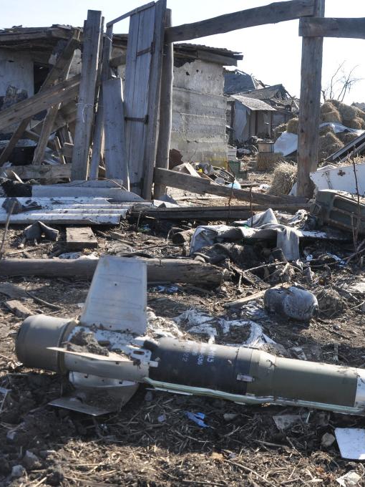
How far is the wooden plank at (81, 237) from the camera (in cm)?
480.9
